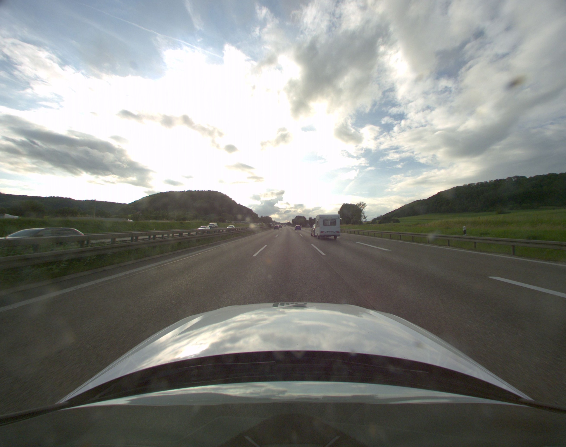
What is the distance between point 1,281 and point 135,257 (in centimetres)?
431

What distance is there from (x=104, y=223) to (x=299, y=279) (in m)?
40.0

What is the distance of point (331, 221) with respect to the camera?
19.6 meters

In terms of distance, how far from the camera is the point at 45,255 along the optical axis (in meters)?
6.07

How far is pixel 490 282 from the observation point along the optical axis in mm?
5314

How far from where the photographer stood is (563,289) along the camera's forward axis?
15.4 ft

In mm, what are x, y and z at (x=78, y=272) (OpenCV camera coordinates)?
(-6717, 1587, 6811)

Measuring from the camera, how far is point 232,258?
31.9 ft

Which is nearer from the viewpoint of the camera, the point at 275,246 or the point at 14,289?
the point at 14,289

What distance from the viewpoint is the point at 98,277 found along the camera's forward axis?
6516mm

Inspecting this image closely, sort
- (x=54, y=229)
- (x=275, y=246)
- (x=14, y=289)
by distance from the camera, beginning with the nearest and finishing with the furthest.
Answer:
(x=14, y=289) → (x=275, y=246) → (x=54, y=229)

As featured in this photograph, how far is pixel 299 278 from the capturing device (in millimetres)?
5943

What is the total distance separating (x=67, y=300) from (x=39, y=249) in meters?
3.37

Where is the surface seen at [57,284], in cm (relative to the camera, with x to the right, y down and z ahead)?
(-616, 165, 570)

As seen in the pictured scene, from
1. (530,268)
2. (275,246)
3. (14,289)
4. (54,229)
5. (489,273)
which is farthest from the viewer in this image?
(54,229)

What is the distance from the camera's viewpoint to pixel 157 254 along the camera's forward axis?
10.8 m

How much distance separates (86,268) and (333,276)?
26.7 feet

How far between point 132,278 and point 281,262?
16.2 feet

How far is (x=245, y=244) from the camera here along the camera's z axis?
17.2 m

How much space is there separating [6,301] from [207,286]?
158 inches

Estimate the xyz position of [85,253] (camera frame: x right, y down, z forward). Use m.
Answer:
(-6.91, 1.07, 7.25)

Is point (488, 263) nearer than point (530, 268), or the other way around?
point (530, 268)

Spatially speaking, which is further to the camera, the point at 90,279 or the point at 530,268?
the point at 530,268
